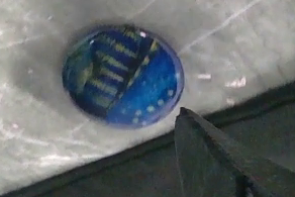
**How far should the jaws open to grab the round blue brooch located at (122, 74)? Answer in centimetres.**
4

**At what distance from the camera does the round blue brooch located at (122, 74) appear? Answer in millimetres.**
154

